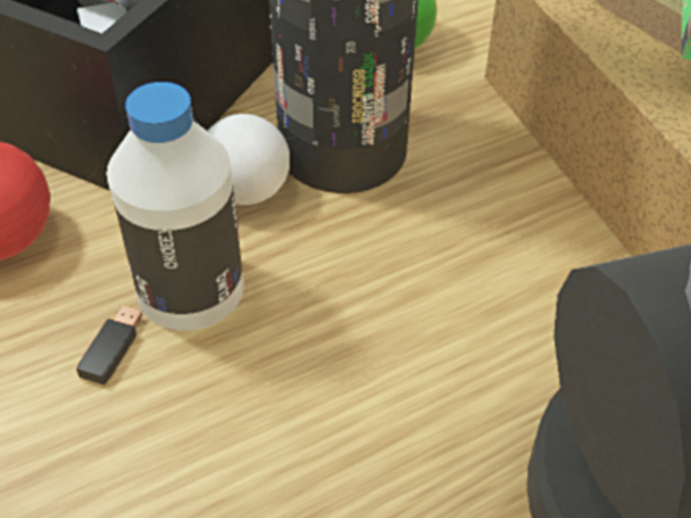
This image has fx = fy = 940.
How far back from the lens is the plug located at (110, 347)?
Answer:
0.52 m
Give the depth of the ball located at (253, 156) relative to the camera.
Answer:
0.56 m
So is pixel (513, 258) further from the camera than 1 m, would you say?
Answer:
No
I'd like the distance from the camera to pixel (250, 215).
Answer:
0.60 m
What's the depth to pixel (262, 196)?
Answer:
0.58 m
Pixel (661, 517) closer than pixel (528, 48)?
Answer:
Yes
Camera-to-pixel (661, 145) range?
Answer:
0.51 m
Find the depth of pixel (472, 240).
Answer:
0.59 m
